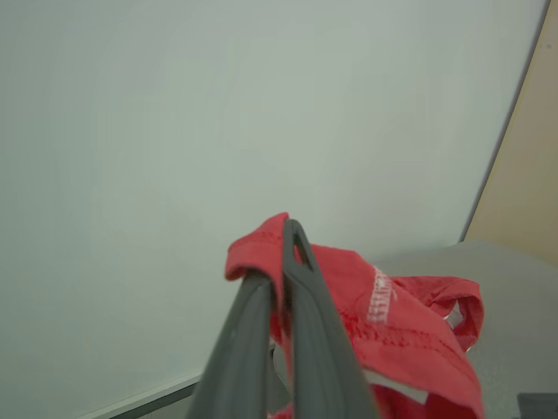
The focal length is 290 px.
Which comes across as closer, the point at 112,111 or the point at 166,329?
the point at 112,111

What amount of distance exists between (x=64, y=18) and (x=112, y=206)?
10.40 inches

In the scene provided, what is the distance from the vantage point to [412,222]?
3.649ft

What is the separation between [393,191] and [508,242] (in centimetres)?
65.1

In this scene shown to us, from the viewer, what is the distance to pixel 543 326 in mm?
608

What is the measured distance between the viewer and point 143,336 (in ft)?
1.851

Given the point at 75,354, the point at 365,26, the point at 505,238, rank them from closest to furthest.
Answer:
the point at 75,354
the point at 365,26
the point at 505,238

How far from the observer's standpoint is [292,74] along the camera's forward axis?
1.958 feet

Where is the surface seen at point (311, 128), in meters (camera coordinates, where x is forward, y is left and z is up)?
(0.670, -0.076, 0.190)

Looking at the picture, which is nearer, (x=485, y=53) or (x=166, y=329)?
(x=166, y=329)

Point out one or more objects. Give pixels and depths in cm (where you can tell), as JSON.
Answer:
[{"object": "jersey", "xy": [387, 314]}, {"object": "sofa", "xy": [533, 302], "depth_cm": 69.5}]

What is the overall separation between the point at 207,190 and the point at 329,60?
1.320 feet

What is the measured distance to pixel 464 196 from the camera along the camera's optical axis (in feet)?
4.254

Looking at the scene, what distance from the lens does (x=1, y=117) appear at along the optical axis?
347 mm

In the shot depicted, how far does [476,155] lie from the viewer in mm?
1236

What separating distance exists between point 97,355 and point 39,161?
371 mm

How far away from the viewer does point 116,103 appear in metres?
0.423

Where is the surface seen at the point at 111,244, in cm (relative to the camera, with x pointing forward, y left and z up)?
(47.6, 28.8, -6.0)
